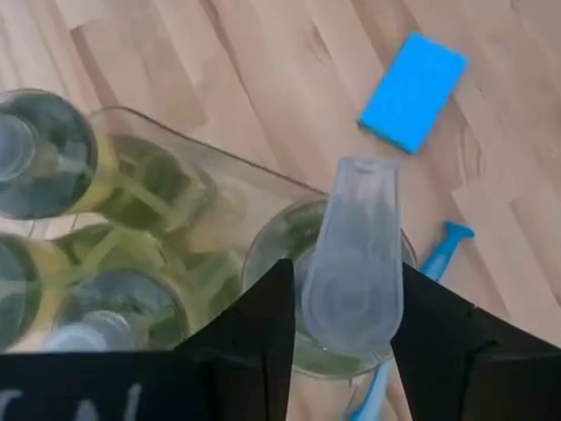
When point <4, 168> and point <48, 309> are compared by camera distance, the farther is point <48, 309>.
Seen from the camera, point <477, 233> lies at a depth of 0.348 meters.
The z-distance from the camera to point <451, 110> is 0.359 meters.
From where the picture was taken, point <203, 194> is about 0.368 meters away.
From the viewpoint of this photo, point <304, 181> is 0.369 meters away.
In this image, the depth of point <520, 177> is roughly 0.348 meters.
